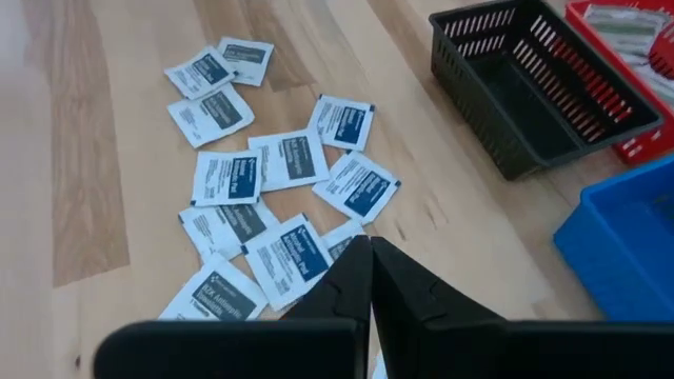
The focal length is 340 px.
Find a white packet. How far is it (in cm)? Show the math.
Location: (293, 157)
Edges: (262, 164), (323, 153)
Apparent size = sqrt((323 - 262)^2 + (164 - 153)^2) = 62 px
Physical size ≈ 4.8 cm
Distance from the camera = focal length * physical size / apparent size = 340 * 4.8 / 62 = 26.3 cm
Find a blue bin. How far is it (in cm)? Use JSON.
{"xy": [614, 238], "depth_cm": 19.2}
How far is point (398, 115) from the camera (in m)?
0.297
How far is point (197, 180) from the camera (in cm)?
25.3
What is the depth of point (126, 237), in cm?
23.2
